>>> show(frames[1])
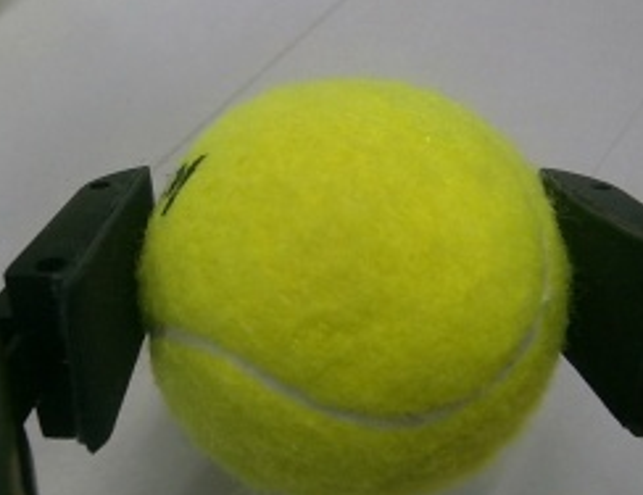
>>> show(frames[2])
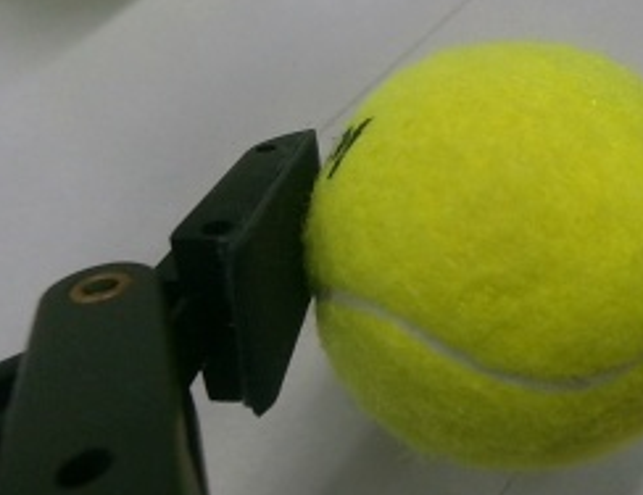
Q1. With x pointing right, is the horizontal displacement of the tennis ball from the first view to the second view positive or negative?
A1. Positive.

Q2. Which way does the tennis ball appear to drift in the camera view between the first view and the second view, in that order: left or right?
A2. Right.

